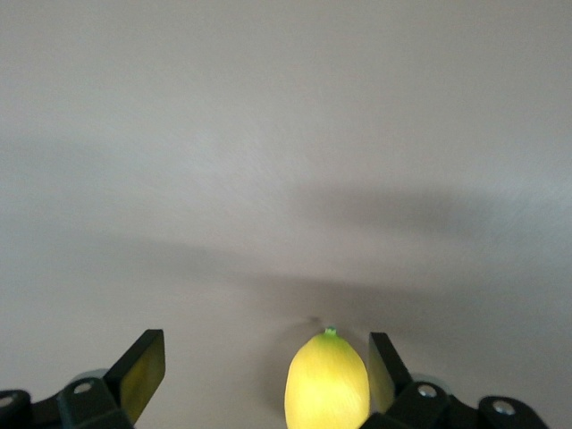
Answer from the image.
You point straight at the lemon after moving 3.6 centimetres right and 6.8 centimetres down.
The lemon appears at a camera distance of 23.9 centimetres.
